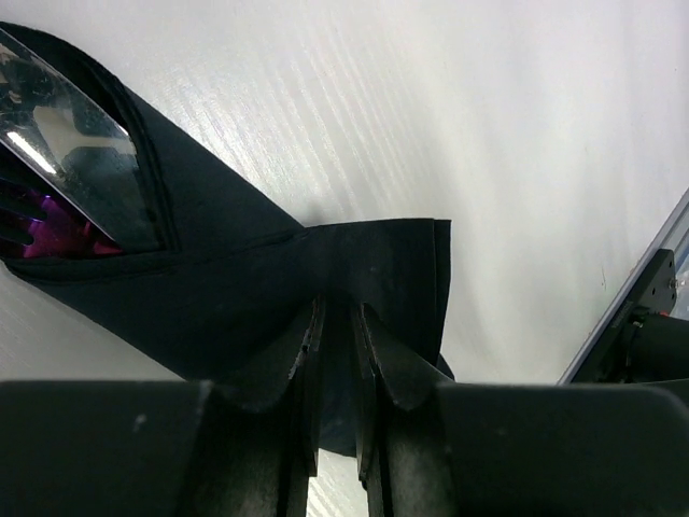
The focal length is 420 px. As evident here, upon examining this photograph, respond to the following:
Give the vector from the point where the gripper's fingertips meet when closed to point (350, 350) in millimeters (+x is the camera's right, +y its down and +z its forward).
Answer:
(5, 13, -1)

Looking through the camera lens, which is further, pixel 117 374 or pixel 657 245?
pixel 657 245

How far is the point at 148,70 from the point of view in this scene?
120mm

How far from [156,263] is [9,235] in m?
0.033

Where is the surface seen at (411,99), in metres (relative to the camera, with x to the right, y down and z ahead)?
(0.029, -0.069, 0.182)

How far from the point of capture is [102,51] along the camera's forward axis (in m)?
0.113

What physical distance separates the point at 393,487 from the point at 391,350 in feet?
0.133

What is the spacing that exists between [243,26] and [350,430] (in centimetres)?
14.7

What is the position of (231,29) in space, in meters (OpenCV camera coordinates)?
(-0.036, -0.073, 0.132)

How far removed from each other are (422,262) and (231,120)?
78 mm

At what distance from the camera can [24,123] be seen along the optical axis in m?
0.096

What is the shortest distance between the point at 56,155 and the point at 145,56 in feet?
0.130

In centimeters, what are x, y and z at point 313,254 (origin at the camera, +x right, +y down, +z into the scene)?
(-1.1, -0.2, 14.8)

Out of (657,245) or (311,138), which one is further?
(657,245)

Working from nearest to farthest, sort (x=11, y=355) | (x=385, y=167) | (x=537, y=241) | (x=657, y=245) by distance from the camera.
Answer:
(x=11, y=355) → (x=385, y=167) → (x=537, y=241) → (x=657, y=245)

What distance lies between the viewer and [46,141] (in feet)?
0.325

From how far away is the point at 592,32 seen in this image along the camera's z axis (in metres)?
0.264

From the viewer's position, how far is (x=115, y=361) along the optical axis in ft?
0.414

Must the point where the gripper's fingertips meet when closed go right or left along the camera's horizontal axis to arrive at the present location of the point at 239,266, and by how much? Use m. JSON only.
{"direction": "left", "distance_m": 0.030}

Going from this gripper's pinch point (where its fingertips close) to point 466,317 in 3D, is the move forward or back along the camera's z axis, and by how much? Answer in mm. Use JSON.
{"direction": "forward", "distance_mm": 79}

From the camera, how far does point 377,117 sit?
0.172 metres

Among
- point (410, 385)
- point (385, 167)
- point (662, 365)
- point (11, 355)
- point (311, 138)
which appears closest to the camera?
point (410, 385)

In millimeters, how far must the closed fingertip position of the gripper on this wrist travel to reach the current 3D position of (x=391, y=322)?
21

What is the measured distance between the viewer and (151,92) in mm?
121

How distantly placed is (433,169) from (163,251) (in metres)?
0.127

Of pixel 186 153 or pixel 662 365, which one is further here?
pixel 662 365

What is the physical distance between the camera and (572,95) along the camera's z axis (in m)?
0.260
